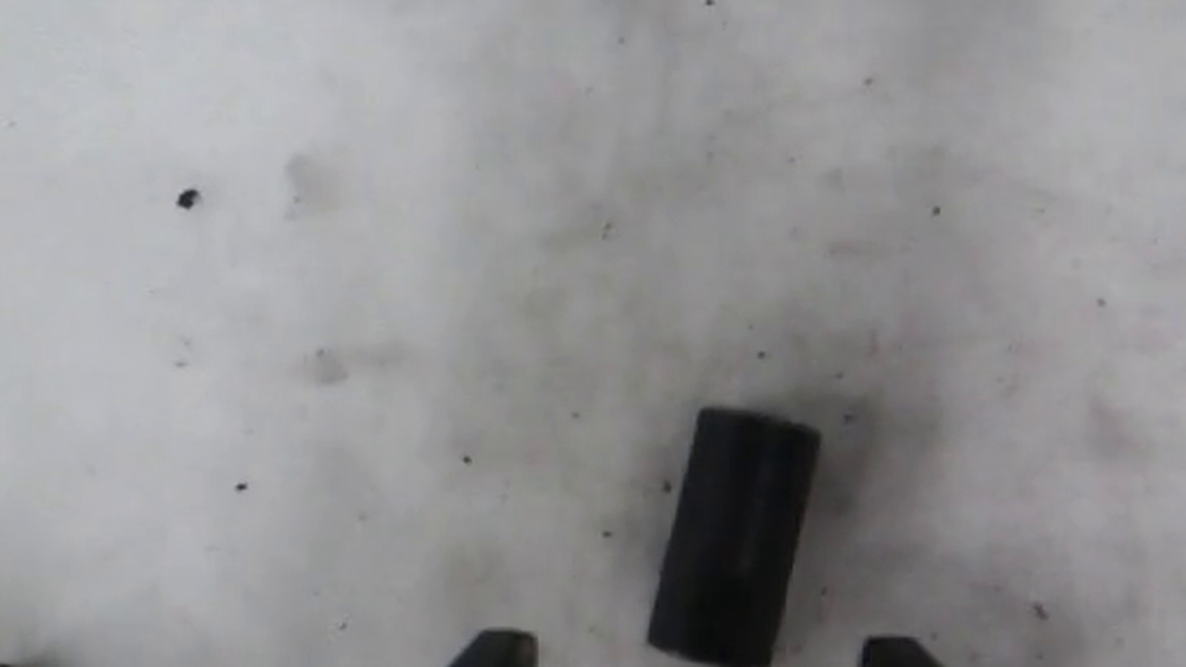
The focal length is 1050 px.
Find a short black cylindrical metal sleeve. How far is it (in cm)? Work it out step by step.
Pixel: (738, 539)
Edges: (706, 664), (761, 415)
Apparent size = √((761 - 706)² + (664 - 415)²) = 255 px
Real size ≈ 3.4 cm
Distance = focal length · real size / apparent size = 1050 · 3.4 / 255 = 14.0 cm
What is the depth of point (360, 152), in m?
0.171
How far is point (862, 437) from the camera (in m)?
0.151
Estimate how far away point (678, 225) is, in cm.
16.0
